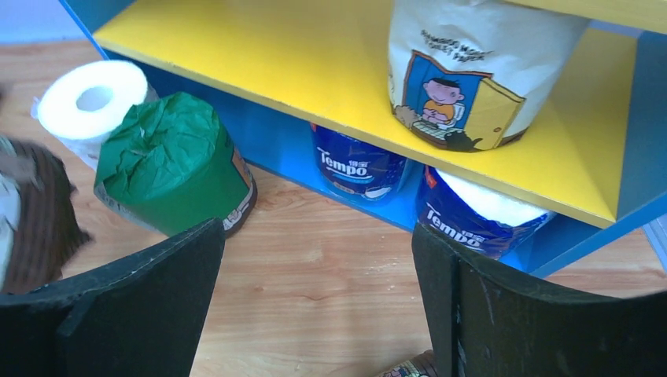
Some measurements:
Q: Which direction in the camera image, left or right, would you advise sending the gripper so it ends up farther from the green-wrapped paper roll seen at column 175, row 174?
A: right
Q: Were the cream-wrapped roll seen at column 84, row 105 dragged directly away from the gripper, would it drift left or right in this view?
A: left
Q: Turn the image a quarter turn counterclockwise. Which of the green-wrapped paper roll seen at column 175, row 174 or the cream-wrapped roll seen at column 84, row 105 would then be further left?
A: the cream-wrapped roll
Q: If the gripper needs to reach the cream-wrapped roll seen at column 84, row 105, does it go left or right from the camera's viewpoint?
A: left
